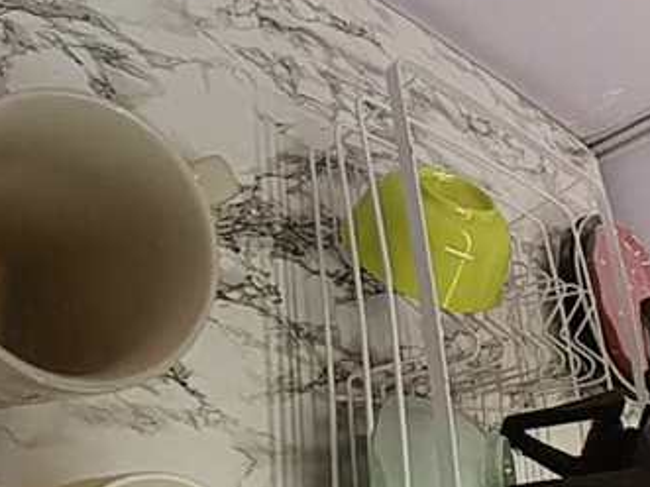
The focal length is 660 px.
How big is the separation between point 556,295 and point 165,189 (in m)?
0.565

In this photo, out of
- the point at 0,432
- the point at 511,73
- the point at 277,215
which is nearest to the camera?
the point at 0,432

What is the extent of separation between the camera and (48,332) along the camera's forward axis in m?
0.273

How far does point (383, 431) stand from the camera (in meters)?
0.347

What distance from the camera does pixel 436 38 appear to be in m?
0.715

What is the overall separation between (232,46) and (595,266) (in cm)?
42.0

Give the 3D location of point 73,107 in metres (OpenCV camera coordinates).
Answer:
(-0.077, -0.042, 0.190)

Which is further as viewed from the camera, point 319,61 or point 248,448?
point 319,61

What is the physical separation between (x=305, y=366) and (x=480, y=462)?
12.6 cm

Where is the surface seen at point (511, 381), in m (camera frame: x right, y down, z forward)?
(0.169, 0.125, 0.577)

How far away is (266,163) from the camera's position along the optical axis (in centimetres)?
44.7

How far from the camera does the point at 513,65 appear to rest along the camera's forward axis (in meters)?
0.817

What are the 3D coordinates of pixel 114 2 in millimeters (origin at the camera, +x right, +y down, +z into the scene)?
(-136, -157, 398)

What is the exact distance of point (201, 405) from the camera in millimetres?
345

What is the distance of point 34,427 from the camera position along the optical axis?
0.905ft

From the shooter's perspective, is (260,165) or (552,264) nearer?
(260,165)

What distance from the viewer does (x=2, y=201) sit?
229 mm

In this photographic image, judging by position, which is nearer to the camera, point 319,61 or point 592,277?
point 319,61

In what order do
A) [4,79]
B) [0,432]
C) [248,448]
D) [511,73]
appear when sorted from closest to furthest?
[0,432] → [4,79] → [248,448] → [511,73]

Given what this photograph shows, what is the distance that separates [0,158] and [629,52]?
835mm

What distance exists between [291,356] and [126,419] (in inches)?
4.77

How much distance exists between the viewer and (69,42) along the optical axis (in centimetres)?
36.2

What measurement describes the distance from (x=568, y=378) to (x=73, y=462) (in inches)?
20.80
